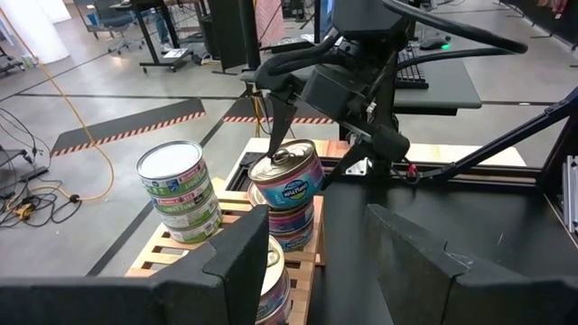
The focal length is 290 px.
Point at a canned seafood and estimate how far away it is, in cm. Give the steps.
Pixel: (191, 235)
Opposite edges: (172, 238), (220, 221)
Size in pixels = √((220 - 172)² + (238 - 221)²) = 51 px
True size ≈ 7.1 cm
Depth = focal length × true size / size in pixels = 290 × 7.1 / 51 = 40.4 cm
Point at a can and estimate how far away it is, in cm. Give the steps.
Pixel: (285, 176)
Opposite edges: (260, 192), (319, 159)
Size in pixels = √((319 - 260)² + (192 - 159)²) = 68 px
True size ≈ 8.0 cm
Depth = focal length × true size / size in pixels = 290 × 8.0 / 68 = 34.1 cm
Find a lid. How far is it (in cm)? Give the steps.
Pixel: (172, 158)
Opposite edges: (137, 164), (201, 154)
Size in pixels = √((201 - 137)² + (164 - 154)²) = 65 px
True size ≈ 8.4 cm
Depth = focal length × true size / size in pixels = 290 × 8.4 / 65 = 37.5 cm
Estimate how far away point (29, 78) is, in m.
4.54
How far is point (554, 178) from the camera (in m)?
0.62
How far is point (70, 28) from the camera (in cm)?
582.8
